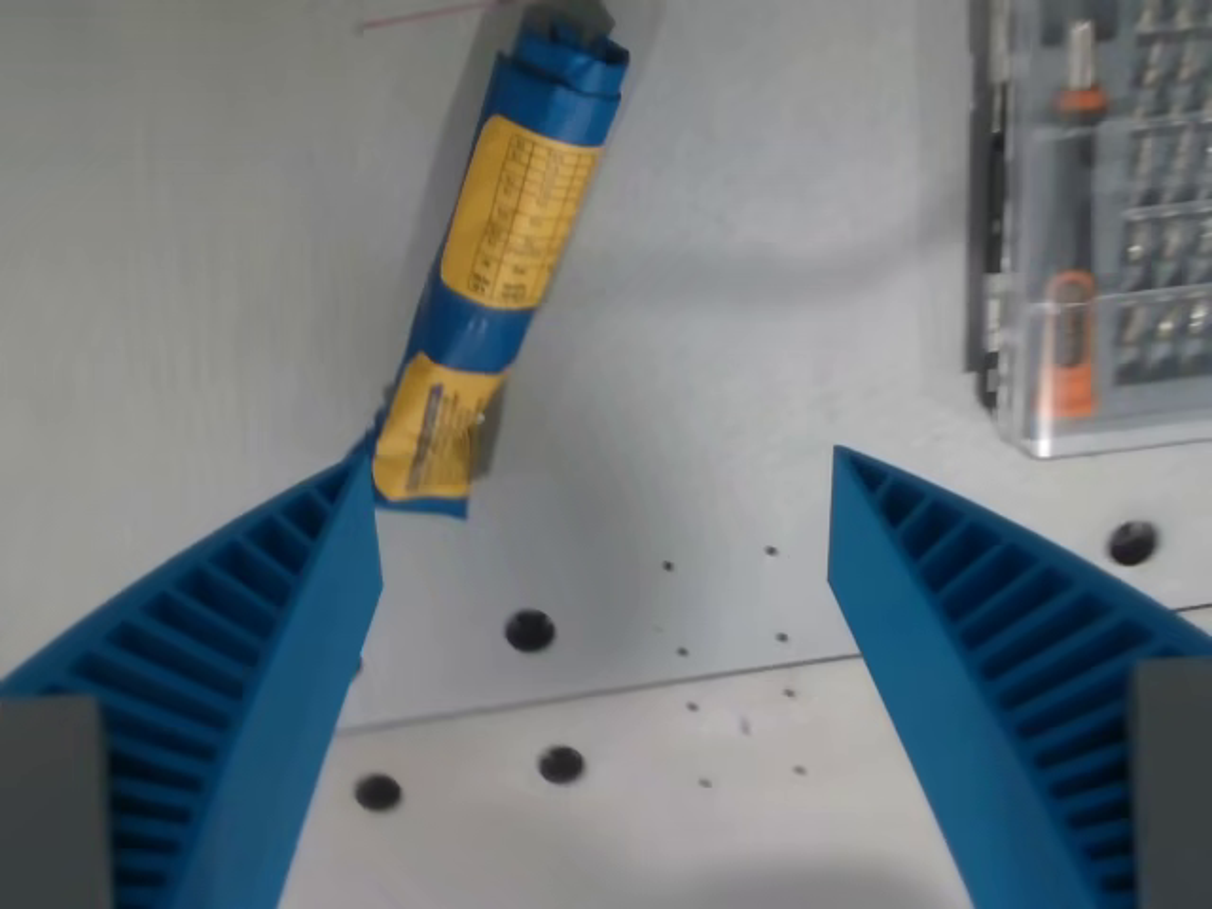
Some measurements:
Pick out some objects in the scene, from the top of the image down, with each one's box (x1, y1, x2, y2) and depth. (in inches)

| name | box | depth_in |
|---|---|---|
| clear plastic screwdriver case | [990, 0, 1212, 456] | 13.5 |
| orange black screwdriver | [1038, 19, 1110, 422] | 13.8 |
| blue rolled package | [373, 19, 629, 517] | 11.7 |
| metal screwdriver bit | [1140, 42, 1168, 89] | 12.5 |
| metal screwdriver bit | [1168, 83, 1199, 117] | 12.6 |
| metal screwdriver bit | [1132, 89, 1163, 121] | 12.6 |
| metal screwdriver bit | [1170, 127, 1199, 174] | 12.9 |
| metal screwdriver bit | [1161, 218, 1187, 261] | 13.3 |
| metal screwdriver bit | [1125, 222, 1153, 265] | 13.2 |
| metal screwdriver bit | [1119, 305, 1150, 347] | 13.6 |
| metal screwdriver bit | [1153, 307, 1182, 343] | 13.7 |

